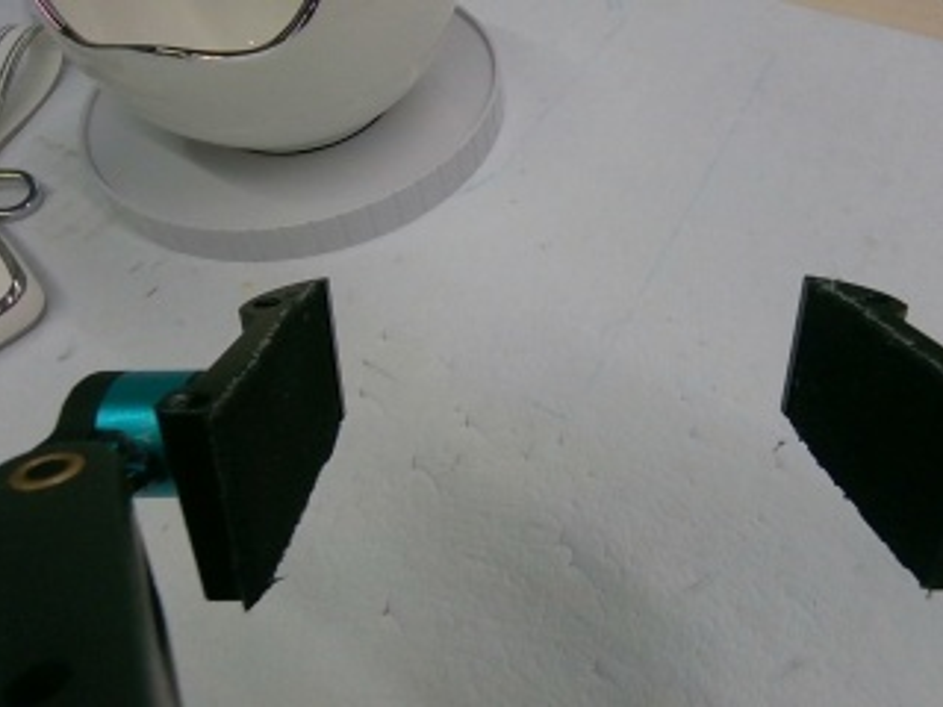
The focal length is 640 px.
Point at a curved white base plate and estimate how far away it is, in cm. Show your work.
Position in the image: (228, 204)
Opposite edges: (111, 195), (498, 106)
Size in the image = sqrt((498 - 111)**2 + (195 - 106)**2) = 397 px
Physical size ~ 14.7 cm
Distance = focal length * physical size / size in the image = 640 * 14.7 / 397 = 23.7 cm
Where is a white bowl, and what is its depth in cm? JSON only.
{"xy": [254, 75], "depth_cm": 18.0}
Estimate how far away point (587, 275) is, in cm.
21.6
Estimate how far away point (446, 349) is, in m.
0.201
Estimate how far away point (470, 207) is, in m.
0.236
